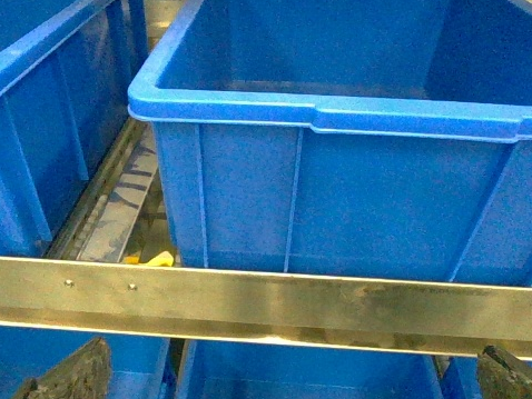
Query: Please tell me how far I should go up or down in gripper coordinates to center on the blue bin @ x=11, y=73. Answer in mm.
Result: Up 25 mm.
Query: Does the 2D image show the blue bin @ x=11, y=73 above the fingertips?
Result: Yes.
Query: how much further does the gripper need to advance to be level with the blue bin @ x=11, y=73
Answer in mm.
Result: 266 mm.
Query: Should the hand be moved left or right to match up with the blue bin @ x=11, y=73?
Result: Left.
